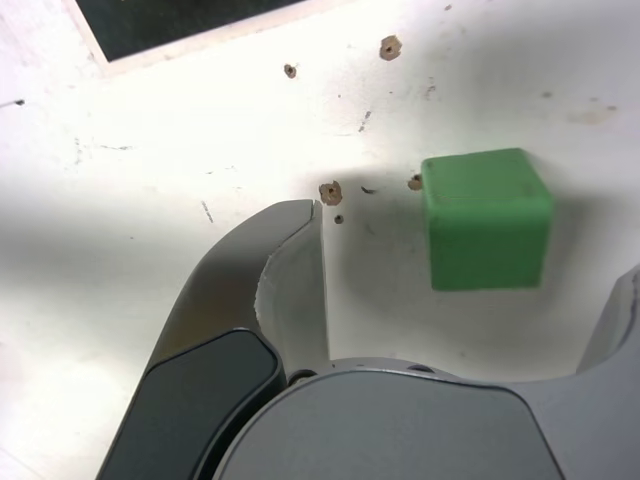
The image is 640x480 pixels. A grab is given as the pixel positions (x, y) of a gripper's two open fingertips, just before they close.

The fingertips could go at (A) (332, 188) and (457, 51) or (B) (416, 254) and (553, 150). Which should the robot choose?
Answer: B

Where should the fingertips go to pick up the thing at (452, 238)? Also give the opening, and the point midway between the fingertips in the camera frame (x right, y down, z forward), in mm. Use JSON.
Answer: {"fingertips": [[398, 260], [574, 133]], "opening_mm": 83, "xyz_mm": [64, -14, 158]}

